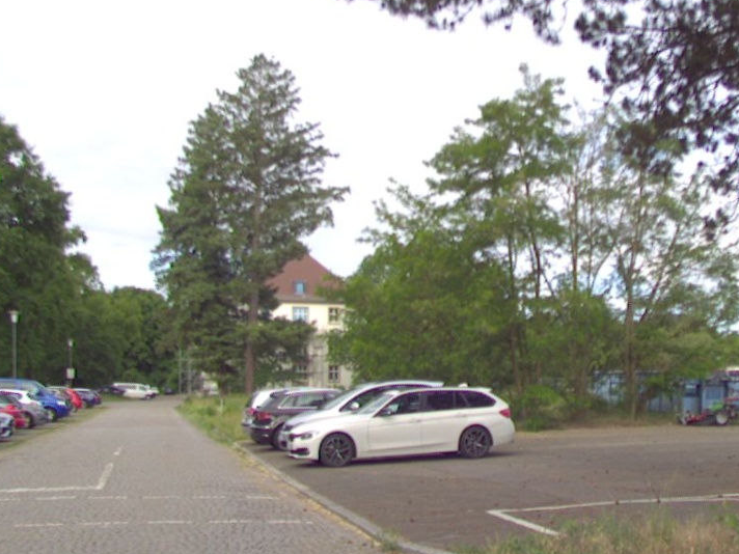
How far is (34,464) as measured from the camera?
68.5 feet

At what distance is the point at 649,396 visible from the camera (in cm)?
3201

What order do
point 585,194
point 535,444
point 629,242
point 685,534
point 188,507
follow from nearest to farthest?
point 685,534, point 188,507, point 535,444, point 585,194, point 629,242

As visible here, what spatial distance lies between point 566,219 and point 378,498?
21451mm

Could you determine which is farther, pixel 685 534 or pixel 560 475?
pixel 560 475

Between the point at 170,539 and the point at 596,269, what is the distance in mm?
23088

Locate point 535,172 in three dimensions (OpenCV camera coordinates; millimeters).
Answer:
(4663, -2813, 29175)

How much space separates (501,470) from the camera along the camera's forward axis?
1719 cm

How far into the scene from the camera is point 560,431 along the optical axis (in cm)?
2836

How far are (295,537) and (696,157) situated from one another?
8287mm

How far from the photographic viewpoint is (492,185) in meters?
31.8

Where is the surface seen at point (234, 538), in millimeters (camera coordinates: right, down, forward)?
(-1332, 2507, 10118)

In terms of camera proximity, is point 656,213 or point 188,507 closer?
point 188,507

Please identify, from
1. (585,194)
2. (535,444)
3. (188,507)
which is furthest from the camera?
(585,194)

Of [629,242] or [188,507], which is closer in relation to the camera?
[188,507]

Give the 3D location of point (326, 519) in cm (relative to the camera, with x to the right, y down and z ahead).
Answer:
(-50, 277, 1203)

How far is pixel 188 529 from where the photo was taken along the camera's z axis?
421 inches

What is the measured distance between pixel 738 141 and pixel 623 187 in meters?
18.6

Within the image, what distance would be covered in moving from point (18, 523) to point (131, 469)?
307 inches

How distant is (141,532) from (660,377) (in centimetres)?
2353

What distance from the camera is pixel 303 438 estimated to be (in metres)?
19.8

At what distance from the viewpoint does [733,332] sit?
28211mm

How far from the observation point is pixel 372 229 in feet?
95.1
